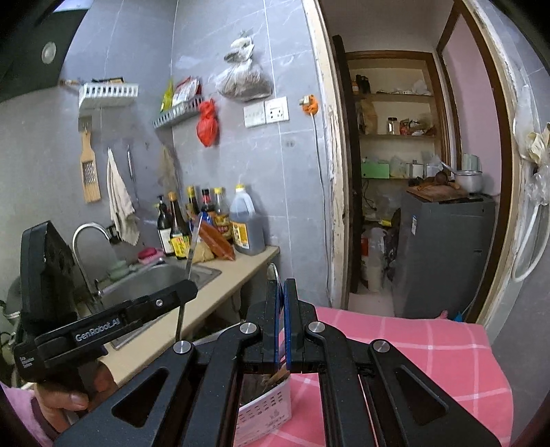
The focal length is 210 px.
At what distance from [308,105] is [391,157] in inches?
57.30

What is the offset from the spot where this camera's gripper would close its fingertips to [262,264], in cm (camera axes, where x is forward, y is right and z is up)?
(58.6, -4.9, -7.3)

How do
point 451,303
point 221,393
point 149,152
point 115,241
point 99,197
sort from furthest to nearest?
point 451,303 → point 149,152 → point 115,241 → point 99,197 → point 221,393

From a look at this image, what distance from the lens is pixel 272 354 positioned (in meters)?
0.067

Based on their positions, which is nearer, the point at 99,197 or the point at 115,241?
the point at 99,197

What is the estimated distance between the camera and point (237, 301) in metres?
0.865

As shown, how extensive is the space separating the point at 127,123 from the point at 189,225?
0.555 m

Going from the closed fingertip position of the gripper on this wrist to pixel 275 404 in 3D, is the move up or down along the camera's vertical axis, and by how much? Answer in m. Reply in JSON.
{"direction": "down", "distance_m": 0.156}

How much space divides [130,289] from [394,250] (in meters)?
1.739

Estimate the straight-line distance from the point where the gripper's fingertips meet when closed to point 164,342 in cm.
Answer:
40.0

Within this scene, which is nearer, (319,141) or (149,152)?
(319,141)

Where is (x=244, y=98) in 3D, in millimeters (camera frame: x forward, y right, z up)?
(618, -110, 462)

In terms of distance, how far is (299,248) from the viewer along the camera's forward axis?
0.784 metres

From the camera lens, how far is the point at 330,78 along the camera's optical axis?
0.537 metres

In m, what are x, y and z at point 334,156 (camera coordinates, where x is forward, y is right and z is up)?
(0.629, 0.187, 0.243)

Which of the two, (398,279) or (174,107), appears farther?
(398,279)

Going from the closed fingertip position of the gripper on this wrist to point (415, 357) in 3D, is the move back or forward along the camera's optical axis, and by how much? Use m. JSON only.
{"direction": "forward", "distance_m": 0.131}

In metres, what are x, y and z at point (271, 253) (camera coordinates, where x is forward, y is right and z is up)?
(0.773, -0.017, -0.077)

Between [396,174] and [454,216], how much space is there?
93.0 cm

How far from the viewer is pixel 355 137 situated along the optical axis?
1339 millimetres

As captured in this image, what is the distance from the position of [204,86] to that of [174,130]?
0.282 metres

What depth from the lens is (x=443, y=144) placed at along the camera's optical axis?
1.239 meters

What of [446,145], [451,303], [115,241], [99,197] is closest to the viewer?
[99,197]

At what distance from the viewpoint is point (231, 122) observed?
73.1 cm

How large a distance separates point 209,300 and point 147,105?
90.9cm

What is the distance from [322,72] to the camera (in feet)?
1.758

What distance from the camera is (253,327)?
78 mm
